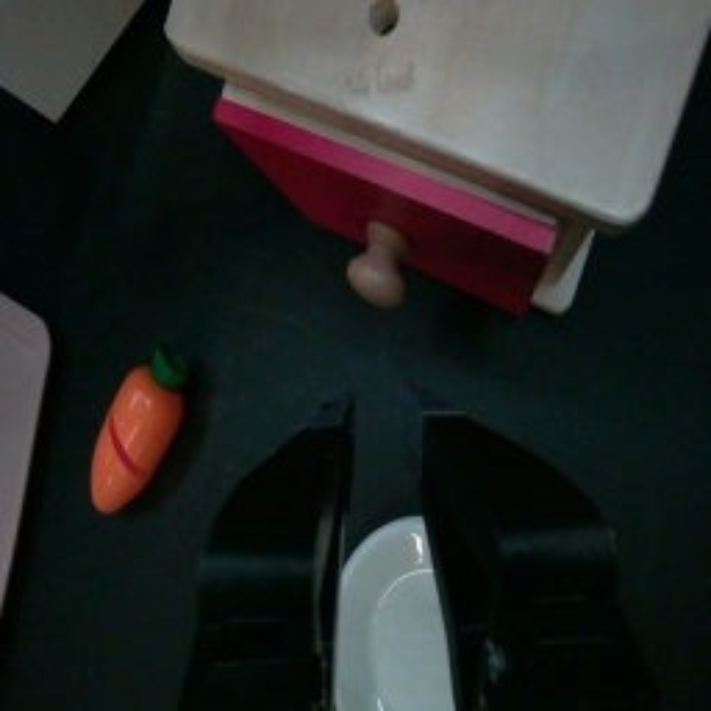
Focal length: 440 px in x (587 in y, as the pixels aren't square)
does the surface at x=420, y=137 sit closer to the lens than the surface at x=337, y=345 does
Answer:
yes
Would you say the surface at x=406, y=34 is behind the small handle near x=376, y=270, depth-wise, from the camera's view?
Answer:
no
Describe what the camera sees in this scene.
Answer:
A toy carrot lies on a dark surface, near a pale wooden piece of furniture with a red drawer front and a round wooden knob. Two black gripper fingers reach in from the bottom, with a shiny white dish partly visible between them. Parts of other pale objects show along the left side.
What is the range offset of the surface at x=412, y=573 behind the surface at x=598, y=195? Measure in m. Round it.
Answer:
0.12 meters
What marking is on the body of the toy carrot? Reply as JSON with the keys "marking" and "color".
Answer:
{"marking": "diagonal line", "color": "red"}
